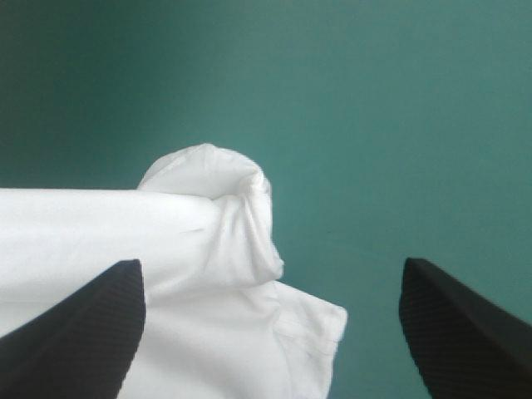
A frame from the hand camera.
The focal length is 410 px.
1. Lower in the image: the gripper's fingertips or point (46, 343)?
point (46, 343)
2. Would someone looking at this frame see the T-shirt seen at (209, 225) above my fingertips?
yes
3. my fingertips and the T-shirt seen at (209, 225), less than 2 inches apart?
no
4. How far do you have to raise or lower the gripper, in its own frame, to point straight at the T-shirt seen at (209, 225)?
down 0.9 inches
